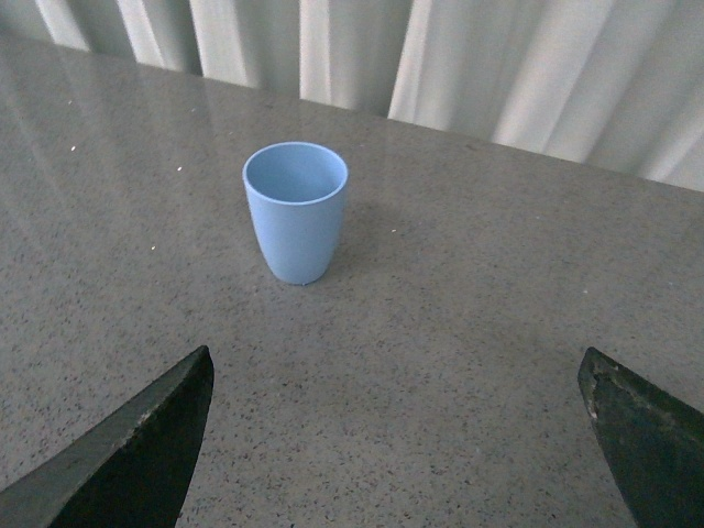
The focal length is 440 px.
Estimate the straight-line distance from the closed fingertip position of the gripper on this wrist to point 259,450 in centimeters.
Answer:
22.3

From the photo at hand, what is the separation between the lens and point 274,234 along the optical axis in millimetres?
330

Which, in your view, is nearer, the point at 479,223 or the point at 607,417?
the point at 607,417

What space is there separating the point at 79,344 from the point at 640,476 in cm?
36.4

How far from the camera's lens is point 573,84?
1.612 feet

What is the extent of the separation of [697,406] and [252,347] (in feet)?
1.13

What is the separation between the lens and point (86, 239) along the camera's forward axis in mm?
406

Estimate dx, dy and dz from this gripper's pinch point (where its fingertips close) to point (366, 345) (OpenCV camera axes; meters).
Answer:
(0.003, 0.039, 0.249)

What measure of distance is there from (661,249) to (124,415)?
530 mm

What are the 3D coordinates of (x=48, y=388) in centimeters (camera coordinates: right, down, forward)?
(-21.4, 8.4, 30.8)

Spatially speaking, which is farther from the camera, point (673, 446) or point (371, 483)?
point (371, 483)

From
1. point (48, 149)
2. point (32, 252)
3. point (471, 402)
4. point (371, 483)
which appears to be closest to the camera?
point (371, 483)

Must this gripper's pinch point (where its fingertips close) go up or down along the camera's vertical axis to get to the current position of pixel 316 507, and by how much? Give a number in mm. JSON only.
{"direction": "down", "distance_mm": 125}

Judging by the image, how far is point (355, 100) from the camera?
2.015ft

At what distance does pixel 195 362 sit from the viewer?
0.09m

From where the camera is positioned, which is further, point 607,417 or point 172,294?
point 172,294

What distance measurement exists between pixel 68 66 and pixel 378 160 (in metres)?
0.50

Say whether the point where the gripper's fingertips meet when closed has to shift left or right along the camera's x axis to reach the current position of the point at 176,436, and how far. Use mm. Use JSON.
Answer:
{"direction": "left", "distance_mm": 42}

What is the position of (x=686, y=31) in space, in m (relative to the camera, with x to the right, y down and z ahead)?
(0.345, -0.246, 0.449)

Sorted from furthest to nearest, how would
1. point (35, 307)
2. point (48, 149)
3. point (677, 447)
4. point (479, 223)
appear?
1. point (48, 149)
2. point (479, 223)
3. point (35, 307)
4. point (677, 447)

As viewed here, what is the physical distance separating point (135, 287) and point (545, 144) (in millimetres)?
503

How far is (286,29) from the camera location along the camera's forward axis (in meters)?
0.59

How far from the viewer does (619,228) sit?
0.48m

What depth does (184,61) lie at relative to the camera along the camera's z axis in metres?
0.66

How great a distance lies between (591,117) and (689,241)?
17.8cm

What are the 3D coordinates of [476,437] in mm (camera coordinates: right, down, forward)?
(88, 117, 305)

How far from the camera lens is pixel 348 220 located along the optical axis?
45.4 cm
